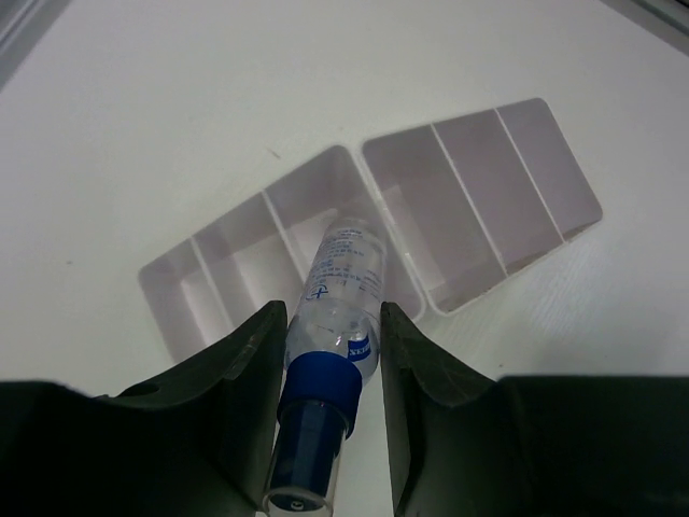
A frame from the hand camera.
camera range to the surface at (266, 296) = 13 inches.
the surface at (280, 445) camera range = 4 inches.
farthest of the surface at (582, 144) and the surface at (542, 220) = The surface at (582, 144).
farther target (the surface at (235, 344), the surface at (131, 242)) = The surface at (131, 242).
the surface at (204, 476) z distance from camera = 3 inches.
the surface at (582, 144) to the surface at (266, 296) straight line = 11 inches.
